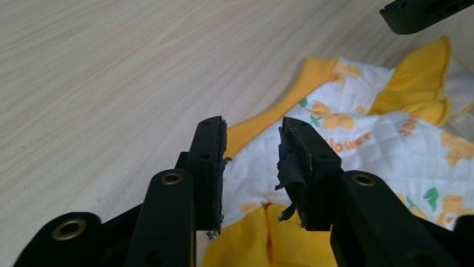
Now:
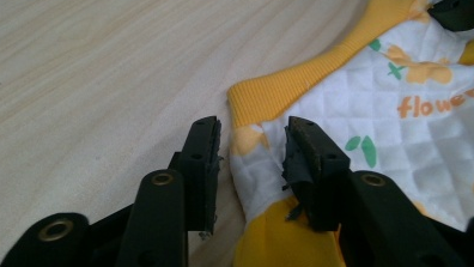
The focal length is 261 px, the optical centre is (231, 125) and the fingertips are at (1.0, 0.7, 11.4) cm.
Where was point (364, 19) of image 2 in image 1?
[298, 81]
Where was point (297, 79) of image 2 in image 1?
[247, 130]
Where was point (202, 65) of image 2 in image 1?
[178, 123]
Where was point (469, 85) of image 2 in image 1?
[367, 130]
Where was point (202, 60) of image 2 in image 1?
[177, 119]
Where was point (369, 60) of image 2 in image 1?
[297, 114]
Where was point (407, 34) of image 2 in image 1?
[328, 92]
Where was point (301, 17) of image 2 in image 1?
[252, 80]
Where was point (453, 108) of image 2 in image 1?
[356, 147]
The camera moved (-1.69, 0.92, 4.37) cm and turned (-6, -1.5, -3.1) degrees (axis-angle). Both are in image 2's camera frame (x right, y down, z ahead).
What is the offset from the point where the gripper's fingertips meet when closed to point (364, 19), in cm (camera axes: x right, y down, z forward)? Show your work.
Match in image 1: (298, 81)
Lens distortion: small
With the camera's turn undone = (298, 81) rotated by (6, 1.5, 3.1) degrees = (310, 56)
Parallax in x = 310 − 364 = -54 px
Pixels from centre = 310 − 231 = 79 px
Depth = (focal length × move right − pixels from centre × move ahead) ÷ parallax = (261 × (-1.69) − 79 × 4.37) ÷ (-54) = (-441.09 − 345.23) ÷ (-54) = -786.32 ÷ (-54) = 14.6 cm
Right of the camera = (x − centre x) × depth ÷ focal length = (364 − 231) × 14.6 ÷ 261 = 7.4 cm
Down from the camera = (y − centre y) × depth ÷ focal length = (19 − 125) × 14.6 ÷ 261 = -5.9 cm
From the fingertips = (right, down, depth) − fingertips = (7.4, -5.9, 14.6) − (1.0, 0.7, 11.4) = (6.4, -6.6, 3.2) cm
Between the fingers? no
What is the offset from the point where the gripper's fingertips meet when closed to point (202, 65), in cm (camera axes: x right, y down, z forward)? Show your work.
Match in image 1: (178, 123)
Lens distortion: small
With the camera's turn undone = (178, 123) rotated by (6, 1.5, 3.1) degrees = (186, 93)
Parallax in y = 93 − 65 = 28 px
Pixels from centre = 93 − 125 = -32 px
Depth = (focal length × move down − pixels from centre × move ahead) ÷ parallax = (261 × 0.92 − (-32) × 4.37) ÷ 28 = (240.12 − (-139.84)) ÷ 28 = 379.96 ÷ 28 = 13.6 cm
Right of the camera = (x − centre x) × depth ÷ focal length = (202 − 231) × 13.6 ÷ 261 = -1.5 cm
Down from the camera = (y − centre y) × depth ÷ focal length = (65 − 125) × 13.6 ÷ 261 = -3.1 cm
From the fingertips = (right, down, depth) − fingertips = (-1.5, -3.1, 13.6) − (1.0, 0.7, 11.4) = (-2.5, -3.8, 2.2) cm
Between the fingers? no
